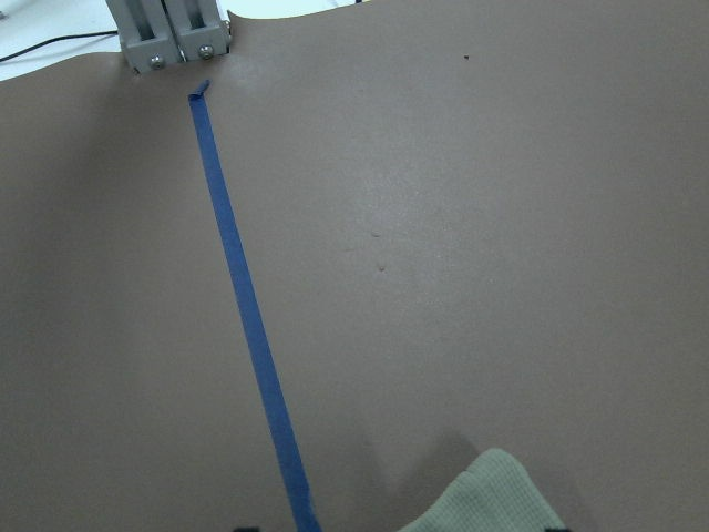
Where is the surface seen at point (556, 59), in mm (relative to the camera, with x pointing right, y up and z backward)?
(141, 144, -359)

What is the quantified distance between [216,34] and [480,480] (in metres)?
0.308

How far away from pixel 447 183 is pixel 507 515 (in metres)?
0.180

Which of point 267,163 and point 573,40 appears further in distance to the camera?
point 573,40

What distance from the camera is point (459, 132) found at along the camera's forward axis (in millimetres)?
327

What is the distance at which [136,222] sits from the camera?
29.5 centimetres

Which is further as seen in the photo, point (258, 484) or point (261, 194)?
point (261, 194)

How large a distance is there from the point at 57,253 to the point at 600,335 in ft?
0.975

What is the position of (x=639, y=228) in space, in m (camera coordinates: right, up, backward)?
(0.163, 0.020, -0.294)

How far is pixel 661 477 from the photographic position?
23.2 cm

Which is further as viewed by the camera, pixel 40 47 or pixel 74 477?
pixel 40 47

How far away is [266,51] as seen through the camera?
0.361 meters

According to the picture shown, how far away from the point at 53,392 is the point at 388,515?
0.560ft

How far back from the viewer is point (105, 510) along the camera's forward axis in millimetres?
226

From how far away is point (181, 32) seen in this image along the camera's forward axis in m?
0.327

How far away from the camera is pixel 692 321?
268 millimetres

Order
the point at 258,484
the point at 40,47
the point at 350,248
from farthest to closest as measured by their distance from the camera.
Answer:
the point at 40,47
the point at 350,248
the point at 258,484

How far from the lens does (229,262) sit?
0.929 feet

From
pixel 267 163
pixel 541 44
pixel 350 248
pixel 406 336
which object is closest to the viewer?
pixel 406 336

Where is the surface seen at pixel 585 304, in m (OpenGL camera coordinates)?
(0.122, -0.021, -0.272)

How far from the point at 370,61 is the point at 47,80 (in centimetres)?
22.1

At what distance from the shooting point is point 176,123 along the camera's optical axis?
0.329m

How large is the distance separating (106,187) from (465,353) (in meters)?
0.229
